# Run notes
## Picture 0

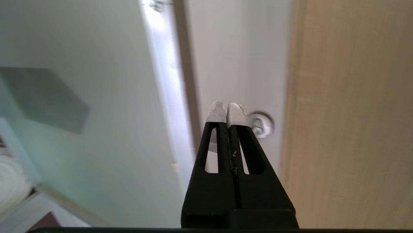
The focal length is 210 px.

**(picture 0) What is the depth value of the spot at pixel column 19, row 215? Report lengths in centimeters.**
57.1 centimetres

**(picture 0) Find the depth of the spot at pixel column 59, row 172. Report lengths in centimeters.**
56.8 centimetres

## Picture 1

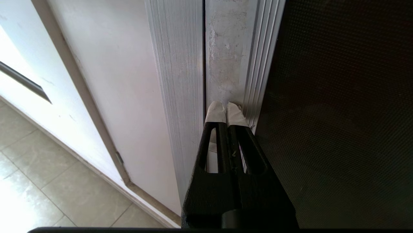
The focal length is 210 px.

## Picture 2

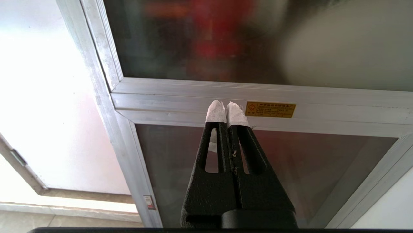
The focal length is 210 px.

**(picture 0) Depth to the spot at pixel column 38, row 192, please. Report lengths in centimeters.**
59.5 centimetres

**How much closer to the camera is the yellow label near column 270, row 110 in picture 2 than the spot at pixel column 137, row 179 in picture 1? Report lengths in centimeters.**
73.5 centimetres

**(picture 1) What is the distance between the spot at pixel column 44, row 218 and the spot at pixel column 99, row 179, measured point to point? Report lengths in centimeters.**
36.8 centimetres

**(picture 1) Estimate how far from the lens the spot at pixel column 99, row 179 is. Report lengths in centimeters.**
148.0 centimetres

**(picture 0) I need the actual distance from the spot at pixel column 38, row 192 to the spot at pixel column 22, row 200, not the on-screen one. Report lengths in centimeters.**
4.9 centimetres

